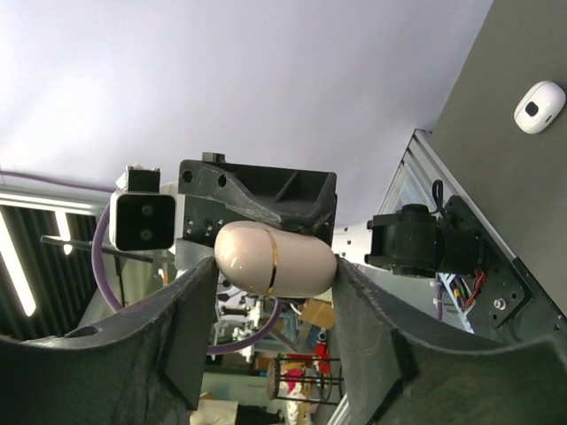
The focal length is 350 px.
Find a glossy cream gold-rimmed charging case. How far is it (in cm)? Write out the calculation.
Location: (262, 258)
Endpoints: (214, 247), (333, 277)
Span in the image = √((333 - 214)² + (277 - 247)²) = 123 px
Real span ≈ 4.5 cm
Distance from the camera = focal length × real span / span in the image = 350 × 4.5 / 123 = 12.8 cm
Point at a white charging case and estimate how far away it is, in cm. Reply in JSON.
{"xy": [542, 104], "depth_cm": 37.2}
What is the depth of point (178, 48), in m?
0.582
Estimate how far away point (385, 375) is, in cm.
7.4
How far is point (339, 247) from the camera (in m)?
0.495
